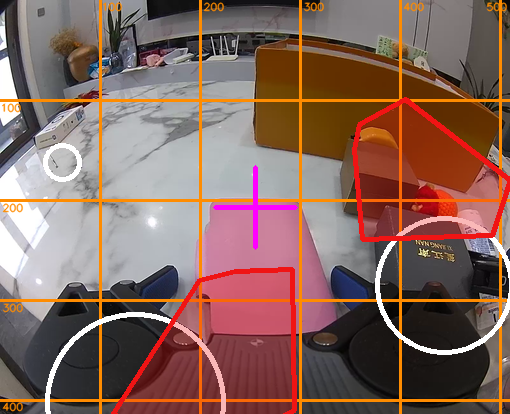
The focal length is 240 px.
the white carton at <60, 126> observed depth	13 inches
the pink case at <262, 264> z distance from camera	5 inches
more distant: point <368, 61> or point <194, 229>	point <368, 61>
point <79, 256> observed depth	6 inches
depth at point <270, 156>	10 inches
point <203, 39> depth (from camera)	60 inches
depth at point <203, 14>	53 inches
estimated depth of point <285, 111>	9 inches
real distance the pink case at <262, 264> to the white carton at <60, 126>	18 inches
